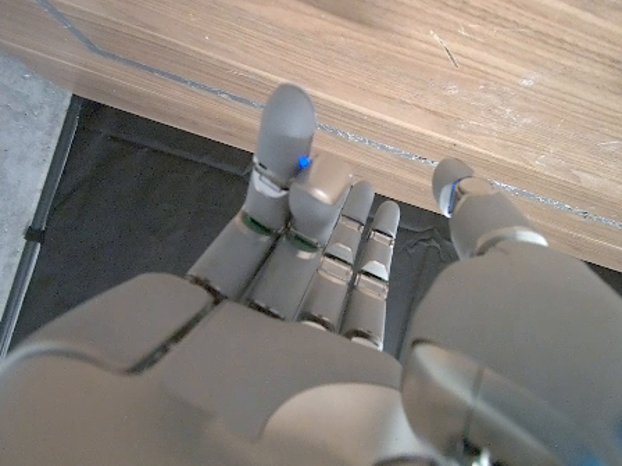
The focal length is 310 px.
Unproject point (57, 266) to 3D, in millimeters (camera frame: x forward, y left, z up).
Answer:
(668, 498, -65)

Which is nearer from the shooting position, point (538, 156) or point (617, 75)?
point (617, 75)

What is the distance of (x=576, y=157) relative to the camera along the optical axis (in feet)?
0.90

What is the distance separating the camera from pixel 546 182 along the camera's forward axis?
0.34 meters

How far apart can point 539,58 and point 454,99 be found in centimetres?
7.2

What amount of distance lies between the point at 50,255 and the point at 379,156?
0.67 meters

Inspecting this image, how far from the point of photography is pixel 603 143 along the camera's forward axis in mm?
240

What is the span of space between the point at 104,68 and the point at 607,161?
59.7 centimetres

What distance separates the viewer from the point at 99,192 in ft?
2.20

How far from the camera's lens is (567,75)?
0.19 metres

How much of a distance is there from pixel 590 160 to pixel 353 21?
24.9cm

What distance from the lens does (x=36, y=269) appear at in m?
0.67

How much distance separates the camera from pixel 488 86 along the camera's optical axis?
225 mm

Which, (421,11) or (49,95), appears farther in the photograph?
(49,95)

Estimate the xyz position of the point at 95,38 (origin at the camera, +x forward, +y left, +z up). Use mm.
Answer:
(377, 234, 197)

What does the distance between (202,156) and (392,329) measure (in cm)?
51.2

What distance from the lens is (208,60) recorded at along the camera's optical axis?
33.8cm

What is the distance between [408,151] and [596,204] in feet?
0.79

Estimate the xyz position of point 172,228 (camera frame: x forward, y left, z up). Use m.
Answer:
(0.653, 0.272, 0.007)

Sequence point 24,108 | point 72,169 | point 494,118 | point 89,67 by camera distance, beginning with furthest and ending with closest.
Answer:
point 72,169 → point 24,108 → point 89,67 → point 494,118

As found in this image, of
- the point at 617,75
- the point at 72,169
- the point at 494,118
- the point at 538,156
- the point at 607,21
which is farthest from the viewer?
the point at 72,169

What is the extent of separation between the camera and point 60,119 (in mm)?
678

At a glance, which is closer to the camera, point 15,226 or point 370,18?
point 370,18
